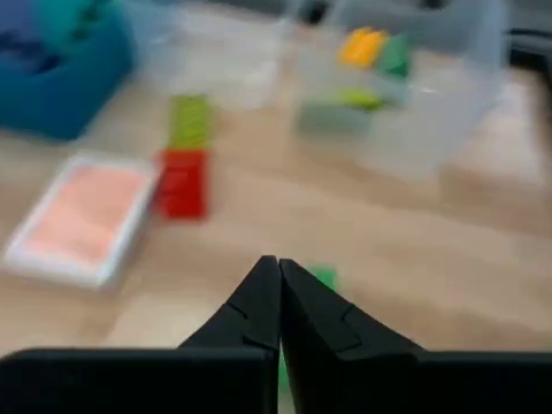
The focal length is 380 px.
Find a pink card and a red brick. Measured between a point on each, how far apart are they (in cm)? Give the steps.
Pink card: pixel (83, 219), depth: about 23.6 cm
Red brick: pixel (182, 185), depth: about 24.3 cm
Difference across the image: about 6.5 cm
Depth difference = 24.3 - 23.6 = 0.7 cm
Straight-line distance = sqrt(difference across the image^2 + depth difference^2) = sqrt(6.5^2 + 0.7^2) = 6.5 cm
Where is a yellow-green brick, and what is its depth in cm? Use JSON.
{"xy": [191, 119], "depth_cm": 31.2}
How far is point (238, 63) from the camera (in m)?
0.378
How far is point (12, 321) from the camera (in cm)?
21.3
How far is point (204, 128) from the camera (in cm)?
30.8
